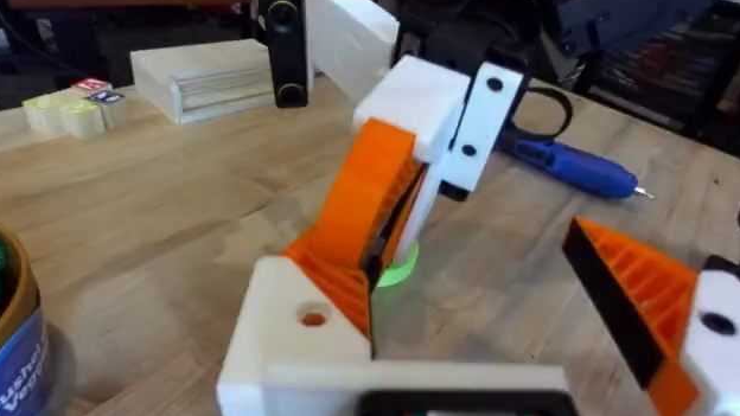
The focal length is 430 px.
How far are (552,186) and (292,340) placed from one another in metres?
0.529

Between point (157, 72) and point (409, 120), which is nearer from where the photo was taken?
point (409, 120)

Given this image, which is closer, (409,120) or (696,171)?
(409,120)

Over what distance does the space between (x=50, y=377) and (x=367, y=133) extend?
0.261 meters

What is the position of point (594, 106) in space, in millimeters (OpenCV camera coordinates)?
(437, -198, 842)

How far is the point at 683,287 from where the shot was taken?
0.128 m

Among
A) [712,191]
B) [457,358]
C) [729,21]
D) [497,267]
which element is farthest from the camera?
[729,21]

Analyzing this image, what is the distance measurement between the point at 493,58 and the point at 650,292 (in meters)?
0.113

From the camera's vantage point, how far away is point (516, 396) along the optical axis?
0.084 meters

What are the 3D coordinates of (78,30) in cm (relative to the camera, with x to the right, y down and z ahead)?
(-87.2, -53.3, 129.6)

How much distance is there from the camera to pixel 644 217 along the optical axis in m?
0.538

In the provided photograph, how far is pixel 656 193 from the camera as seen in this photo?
1.953ft

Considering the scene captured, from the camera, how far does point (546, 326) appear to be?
0.371m

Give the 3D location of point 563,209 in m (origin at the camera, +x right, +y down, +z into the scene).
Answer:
(0.235, 0.001, 0.525)

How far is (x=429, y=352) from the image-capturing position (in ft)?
1.083

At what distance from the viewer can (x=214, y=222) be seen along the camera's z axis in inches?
15.92

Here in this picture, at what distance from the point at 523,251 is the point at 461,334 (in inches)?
5.51

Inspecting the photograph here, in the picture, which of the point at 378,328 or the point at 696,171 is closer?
the point at 378,328

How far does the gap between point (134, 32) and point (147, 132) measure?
2.554 metres

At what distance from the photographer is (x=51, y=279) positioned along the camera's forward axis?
32.7 centimetres

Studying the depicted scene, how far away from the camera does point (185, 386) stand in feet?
0.912

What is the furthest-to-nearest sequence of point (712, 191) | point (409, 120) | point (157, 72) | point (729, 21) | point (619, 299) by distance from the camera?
point (729, 21)
point (712, 191)
point (157, 72)
point (409, 120)
point (619, 299)

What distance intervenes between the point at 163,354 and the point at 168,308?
40mm
